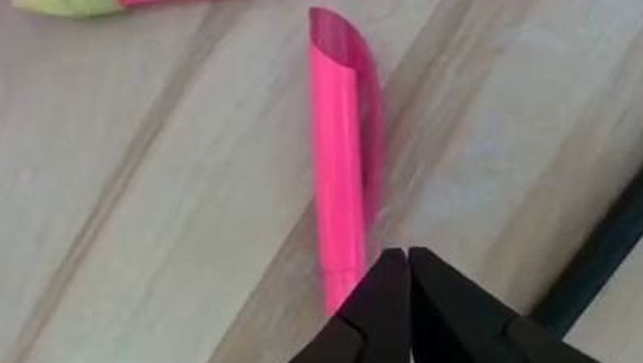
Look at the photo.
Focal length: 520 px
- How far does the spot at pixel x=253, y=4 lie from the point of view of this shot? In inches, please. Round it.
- That's 5 inches.
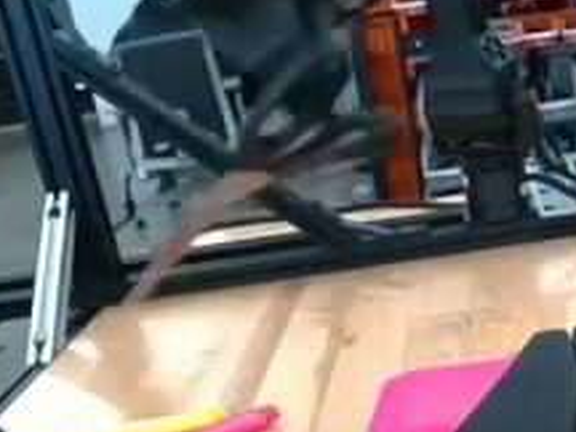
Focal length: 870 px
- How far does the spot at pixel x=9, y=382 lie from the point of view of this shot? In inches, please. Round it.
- That's 27 inches.
